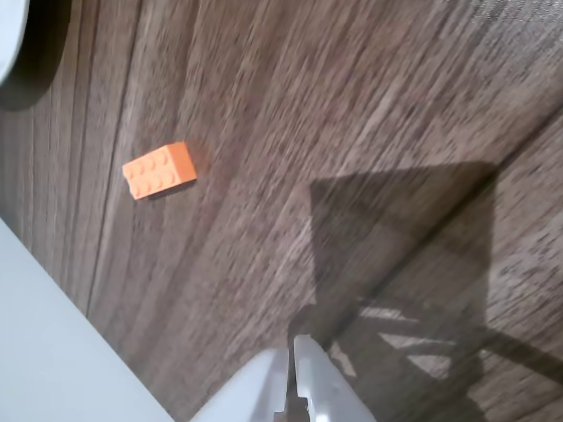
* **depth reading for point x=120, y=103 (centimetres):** 16.6
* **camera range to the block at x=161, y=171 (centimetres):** 14.7
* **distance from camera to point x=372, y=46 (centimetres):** 10.4
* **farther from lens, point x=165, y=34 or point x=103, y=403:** point x=103, y=403
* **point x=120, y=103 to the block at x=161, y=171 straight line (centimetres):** 4.8
